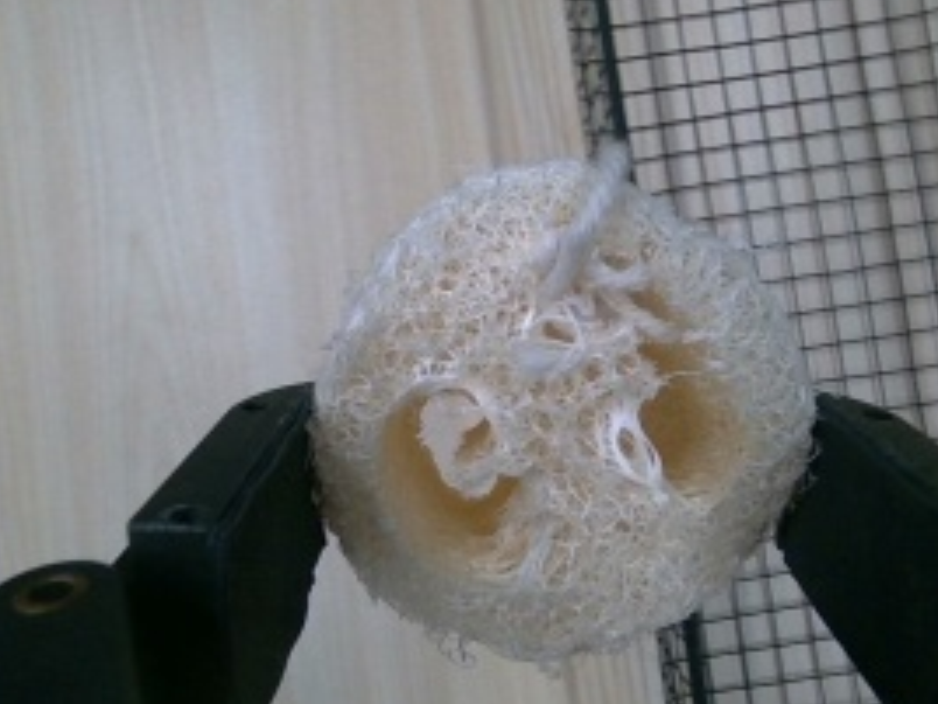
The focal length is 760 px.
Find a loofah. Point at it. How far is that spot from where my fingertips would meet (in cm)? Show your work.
Where the fingertips would meet: at (538, 422), depth ≈ 11.2 cm
Loofah: at (565, 401), depth ≈ 7.5 cm
Ahead = object depth − fingertip depth = 7.5 − 11.2 = -3.7 cm
Right of the fingertips ≈ 0.0 cm
Down from the fingertips ≈ -0.4 cm
Straight-line distance = √(ahead² + right² + down²) = √((-3.7)² + 0.0² + (-0.4)²) = 3.7 cm
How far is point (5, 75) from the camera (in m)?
0.295
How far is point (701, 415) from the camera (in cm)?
7.7
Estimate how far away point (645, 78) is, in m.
0.285
